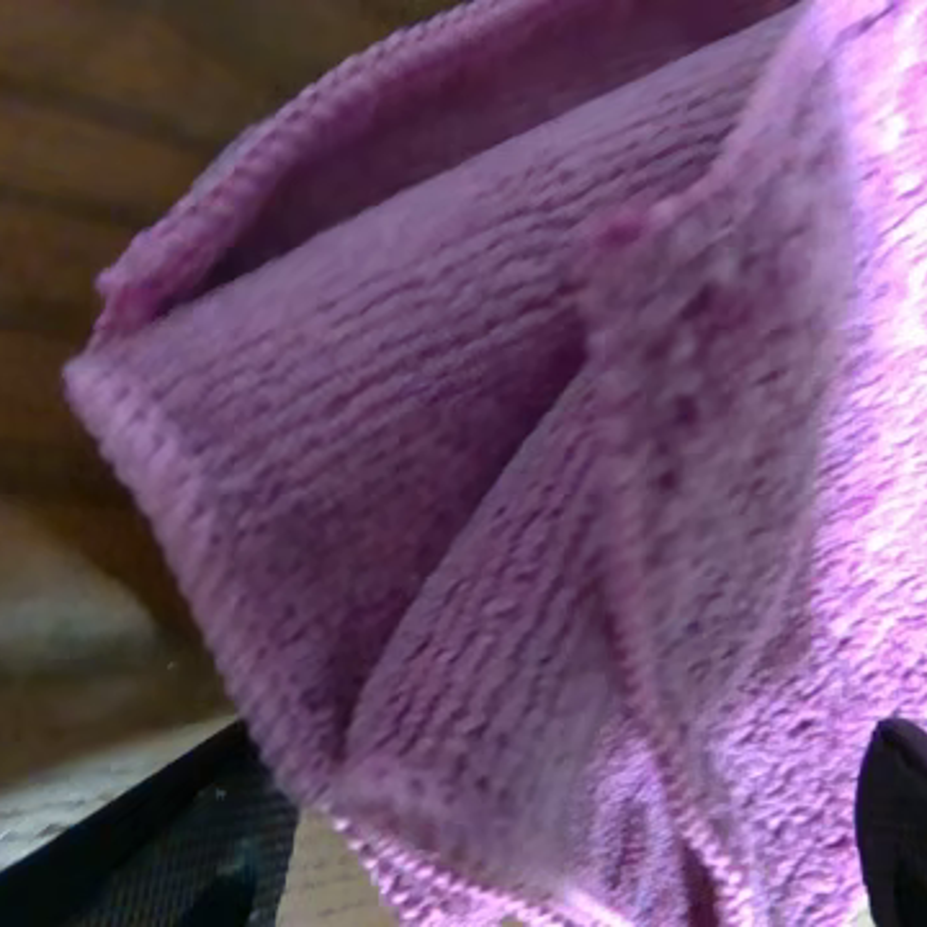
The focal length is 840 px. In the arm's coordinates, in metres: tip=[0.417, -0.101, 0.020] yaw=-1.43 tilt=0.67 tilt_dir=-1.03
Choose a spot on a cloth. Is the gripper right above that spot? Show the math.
Cloth: pixel (596, 382)
Going straight down, the gripper lands at: (561, 760)
Error right in the image ≈ -0.003 m
Error up in the image ≈ 0.044 m
Image right, in the arm's axes = (cos(yaw), sin(yaw)) = (cos(-1.43), sin(-1.43)) = (0.140, -0.990)
Image up, in the arm's axes = (-sin(yaw), cos(yaw)) = (0.990, 0.140)
Move = error right × image right + error up × image up = -0.003 × (0.140, -0.990) + 0.044 × (0.990, 0.140) = (0.043, 0.009) m
New position = tip + move = (0.417, -0.101) + (0.043, 0.009) = (0.460, -0.092) m
Length of the move = √(0.043² + 0.009²) = 0.044 m
Lined up (within 0.02 m)? 0.044 ≥ 0.02, so no
